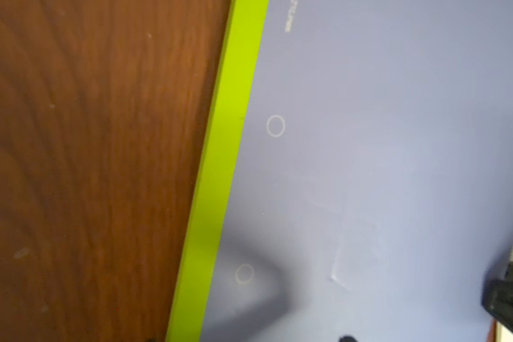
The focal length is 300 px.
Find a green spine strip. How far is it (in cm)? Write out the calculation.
Location: (224, 140)
Edges: (199, 163), (234, 170)
Apparent size = √((234 − 199)² + (170 − 163)²) = 36 px
Physical size ≈ 1.1 cm
Distance from the camera = focal length × physical size / apparent size = 300 × 1.1 / 36 = 9.2 cm
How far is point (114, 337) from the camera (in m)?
0.097
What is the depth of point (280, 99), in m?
0.102
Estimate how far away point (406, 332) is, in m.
0.132
